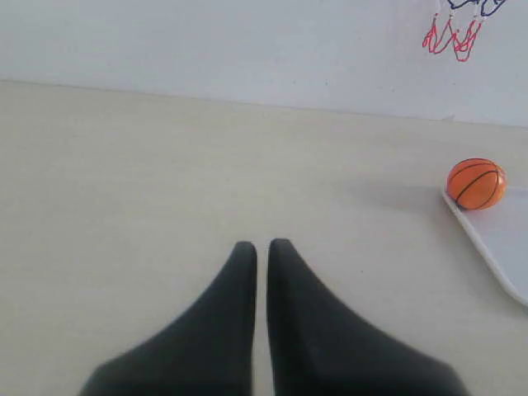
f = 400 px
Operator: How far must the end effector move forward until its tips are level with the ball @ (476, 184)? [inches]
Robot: Around 12.5 in to go.
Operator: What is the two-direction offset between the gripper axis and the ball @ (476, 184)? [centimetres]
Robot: Move the gripper 23.3 cm right and 9.0 cm down.
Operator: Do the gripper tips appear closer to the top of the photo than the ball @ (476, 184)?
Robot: No.
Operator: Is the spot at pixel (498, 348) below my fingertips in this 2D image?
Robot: Yes.
